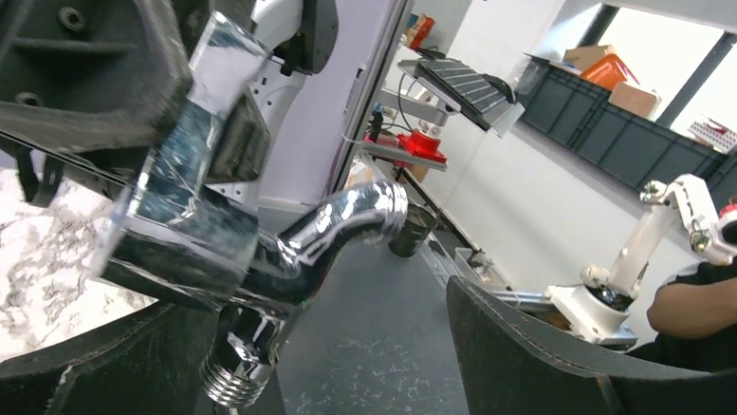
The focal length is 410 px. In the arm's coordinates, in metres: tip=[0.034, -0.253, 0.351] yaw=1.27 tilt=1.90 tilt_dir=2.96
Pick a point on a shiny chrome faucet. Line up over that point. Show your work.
Shiny chrome faucet: at (187, 252)
Where the gripper would land: below the picture
Offset right in the picture ≈ -0.042 m
Offset up in the picture ≈ -0.048 m, after correcting for the viewing angle (in raw pixels, the point is above the landing spot)
Picture right, in the arm's axes = (cos(yaw), sin(yaw)) = (cos(1.27), sin(1.27)) = (0.296, 0.955)
Picture up, in the arm's axes = (-sin(yaw), cos(yaw)) = (-0.955, 0.296)
Move = offset right * picture right + offset up * picture up = -0.042 * (0.296, 0.955) + (-0.048) * (-0.955, 0.296) = (0.033, -0.054) m
Goal = tip + move = (0.034, -0.253) + (0.033, -0.054) = (0.067, -0.307) m
Distance to move = sqrt(0.033^2 + (-0.054)^2) = 0.063 m
Lined up before moving (within 0.02 m)? 0.063 >= 0.02, so no
